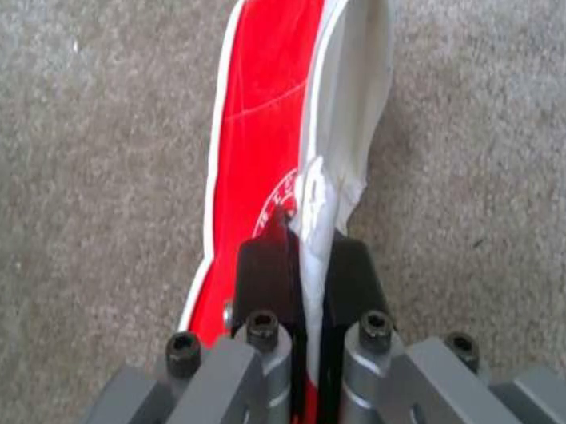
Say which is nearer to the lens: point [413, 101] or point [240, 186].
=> point [240, 186]
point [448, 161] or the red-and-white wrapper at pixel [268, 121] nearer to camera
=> the red-and-white wrapper at pixel [268, 121]
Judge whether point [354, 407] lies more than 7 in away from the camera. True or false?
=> false
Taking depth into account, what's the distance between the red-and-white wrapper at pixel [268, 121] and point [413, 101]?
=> 3 in
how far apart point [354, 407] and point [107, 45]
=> 7 in
